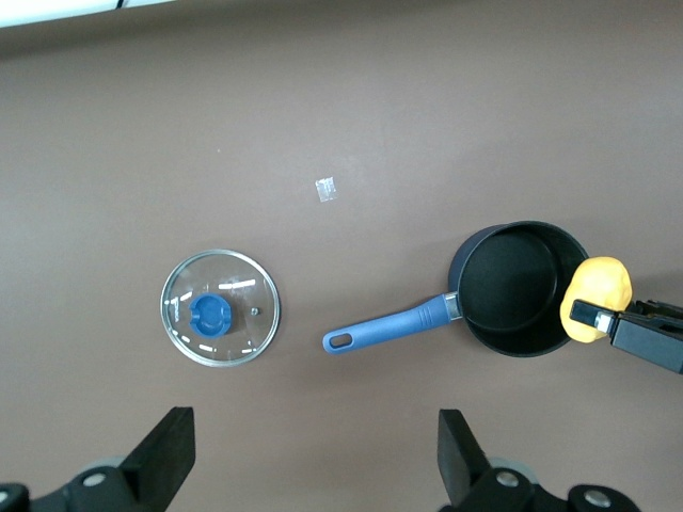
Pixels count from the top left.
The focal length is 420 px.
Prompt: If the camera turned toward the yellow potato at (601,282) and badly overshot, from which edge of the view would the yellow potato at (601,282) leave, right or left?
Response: Left.

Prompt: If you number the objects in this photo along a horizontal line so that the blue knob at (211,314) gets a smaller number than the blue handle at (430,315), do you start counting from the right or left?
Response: Left.

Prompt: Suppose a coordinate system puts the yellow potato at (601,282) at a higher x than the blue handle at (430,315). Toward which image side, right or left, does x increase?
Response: Right.

